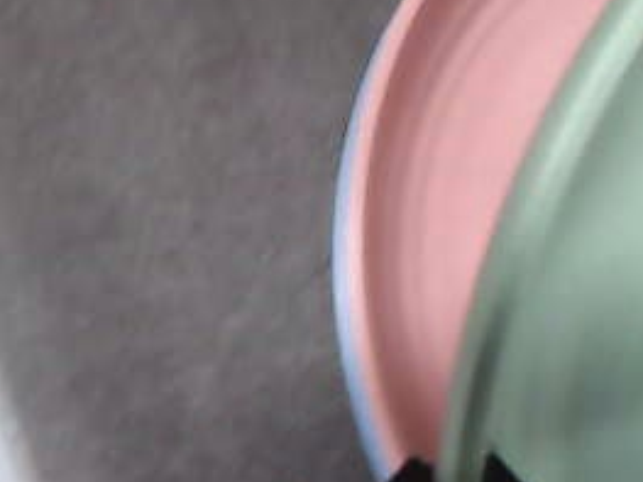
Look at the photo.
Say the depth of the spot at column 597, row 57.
Estimated at 4.0 inches.
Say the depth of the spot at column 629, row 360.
Estimated at 5.4 inches.
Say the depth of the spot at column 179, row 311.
Estimated at 8.6 inches.
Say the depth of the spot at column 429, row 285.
Estimated at 8.9 inches.
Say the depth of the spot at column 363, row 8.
Estimated at 9.2 inches.
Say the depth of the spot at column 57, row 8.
Estimated at 8.6 inches.
